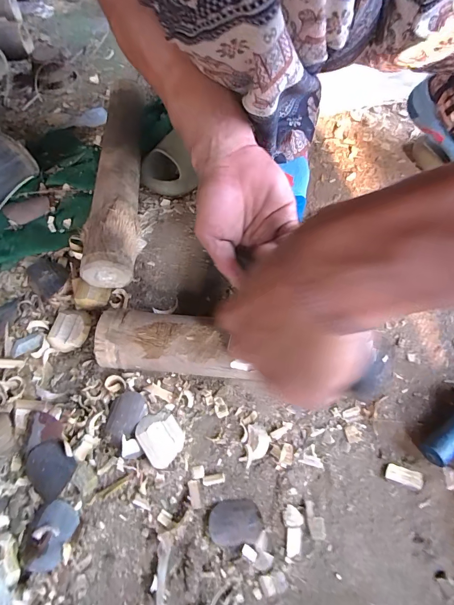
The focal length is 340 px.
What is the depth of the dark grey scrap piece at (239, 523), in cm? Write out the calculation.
Edges: (207, 522), (263, 522)
True size ≈ 5.6 cm
Size in pixels = 263 - 207 = 56 px
Depth = focal length · true size / size in pixels = 340 · 5.6 / 56 = 34.0 cm
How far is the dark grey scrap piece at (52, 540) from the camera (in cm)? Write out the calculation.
Edges: (65, 501), (30, 573)
True size ≈ 8.0 cm
Size in pixels = √((65 - 30)² + (573 - 501)²) = 80 px
Depth = focal length · true size / size in pixels = 340 · 8.0 / 80 = 34.0 cm
